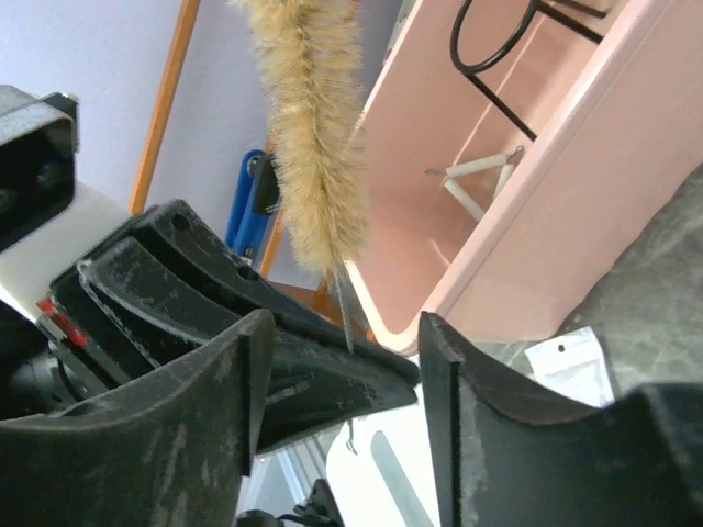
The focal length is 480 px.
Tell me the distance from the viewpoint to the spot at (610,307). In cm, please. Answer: 33.0 centimetres.
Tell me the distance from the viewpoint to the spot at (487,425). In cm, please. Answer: 7.4 centimetres.
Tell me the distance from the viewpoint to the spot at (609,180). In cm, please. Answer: 26.3 centimetres.
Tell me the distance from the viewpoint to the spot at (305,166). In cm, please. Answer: 13.3 centimetres.
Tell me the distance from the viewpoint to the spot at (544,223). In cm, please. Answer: 26.4 centimetres.
